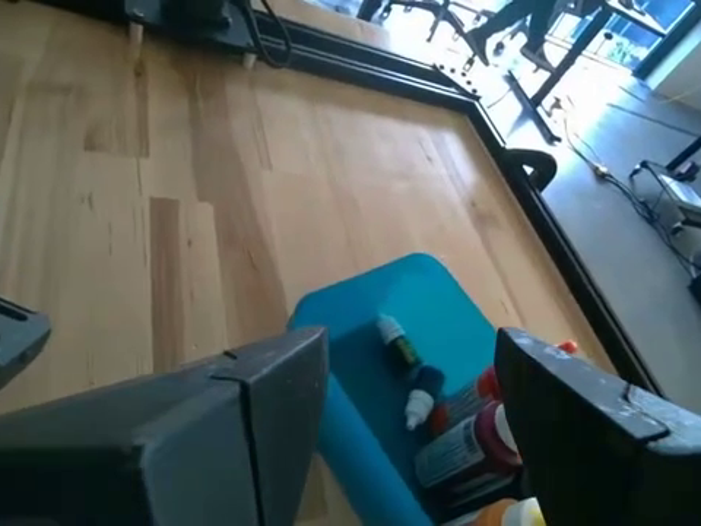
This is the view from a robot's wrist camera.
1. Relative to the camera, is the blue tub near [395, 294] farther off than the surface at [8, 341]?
Yes.
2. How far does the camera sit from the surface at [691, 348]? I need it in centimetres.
Looks like 214.4 cm.
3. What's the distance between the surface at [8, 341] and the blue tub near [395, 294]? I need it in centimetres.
Looks like 22.7 cm.
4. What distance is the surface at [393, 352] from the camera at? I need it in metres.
Depth: 0.334 m.
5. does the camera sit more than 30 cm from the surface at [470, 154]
Yes.
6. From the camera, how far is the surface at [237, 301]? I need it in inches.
Somewhere near 12.7 in.
